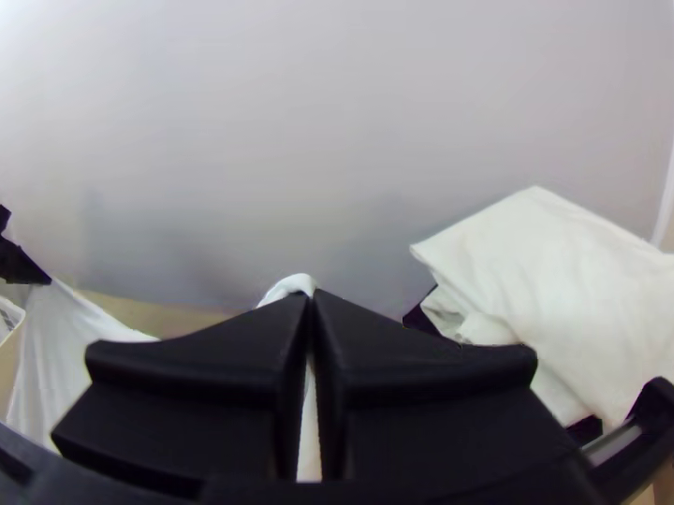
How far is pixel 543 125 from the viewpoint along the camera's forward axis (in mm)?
373

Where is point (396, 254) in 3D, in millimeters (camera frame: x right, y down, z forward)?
(95, 5, 511)

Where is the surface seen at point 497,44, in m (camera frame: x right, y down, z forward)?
(0.221, -0.265, 0.320)

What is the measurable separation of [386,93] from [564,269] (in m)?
0.301

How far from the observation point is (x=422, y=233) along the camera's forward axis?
19.11 inches

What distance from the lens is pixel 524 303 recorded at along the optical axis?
0.236 meters

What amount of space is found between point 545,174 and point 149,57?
0.640 meters

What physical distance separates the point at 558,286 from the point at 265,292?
0.483m

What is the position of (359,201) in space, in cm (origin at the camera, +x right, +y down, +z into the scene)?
(3.4, -7.5, 46.9)

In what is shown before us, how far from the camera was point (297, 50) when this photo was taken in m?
0.355

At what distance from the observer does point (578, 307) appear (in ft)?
0.663

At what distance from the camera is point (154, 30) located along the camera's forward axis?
1.102ft

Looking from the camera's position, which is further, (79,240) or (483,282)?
(79,240)

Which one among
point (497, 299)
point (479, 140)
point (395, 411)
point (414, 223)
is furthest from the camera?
point (414, 223)

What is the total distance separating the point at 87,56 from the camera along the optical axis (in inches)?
13.91

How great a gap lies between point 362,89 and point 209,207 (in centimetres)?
30.9

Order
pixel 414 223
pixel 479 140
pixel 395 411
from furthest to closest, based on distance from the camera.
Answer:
pixel 414 223 > pixel 479 140 > pixel 395 411

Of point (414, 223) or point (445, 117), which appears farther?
point (414, 223)

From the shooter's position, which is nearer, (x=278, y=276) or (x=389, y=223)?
(x=389, y=223)

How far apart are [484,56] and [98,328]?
634mm

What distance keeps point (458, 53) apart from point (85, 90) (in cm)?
62.0

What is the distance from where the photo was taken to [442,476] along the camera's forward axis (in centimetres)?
2.9

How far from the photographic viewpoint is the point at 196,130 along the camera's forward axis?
0.428 meters
